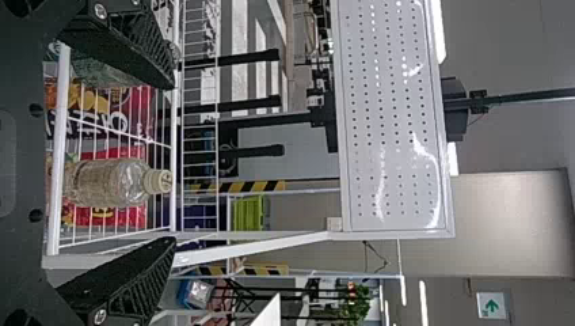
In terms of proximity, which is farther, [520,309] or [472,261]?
[520,309]

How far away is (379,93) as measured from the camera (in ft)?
1.822

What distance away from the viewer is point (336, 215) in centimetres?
214.5

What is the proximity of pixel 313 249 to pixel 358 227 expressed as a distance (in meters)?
1.696

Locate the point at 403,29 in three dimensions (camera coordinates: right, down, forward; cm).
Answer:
(21.3, -25.3, 56.0)

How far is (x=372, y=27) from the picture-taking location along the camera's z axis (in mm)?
569

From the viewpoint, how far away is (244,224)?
6.305ft

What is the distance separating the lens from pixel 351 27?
1.888ft

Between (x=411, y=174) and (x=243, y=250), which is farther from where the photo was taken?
(x=411, y=174)

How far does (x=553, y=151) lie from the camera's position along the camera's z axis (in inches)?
78.71

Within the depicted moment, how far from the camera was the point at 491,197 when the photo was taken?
196.0cm

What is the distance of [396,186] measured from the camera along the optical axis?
53.0 centimetres

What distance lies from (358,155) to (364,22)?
0.861 ft

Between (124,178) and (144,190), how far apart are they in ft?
0.090

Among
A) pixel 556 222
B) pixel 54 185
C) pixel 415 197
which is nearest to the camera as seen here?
pixel 54 185

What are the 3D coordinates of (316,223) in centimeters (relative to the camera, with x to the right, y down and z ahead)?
(18.2, 45.4, 217.1)

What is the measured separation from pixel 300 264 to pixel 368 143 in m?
1.794
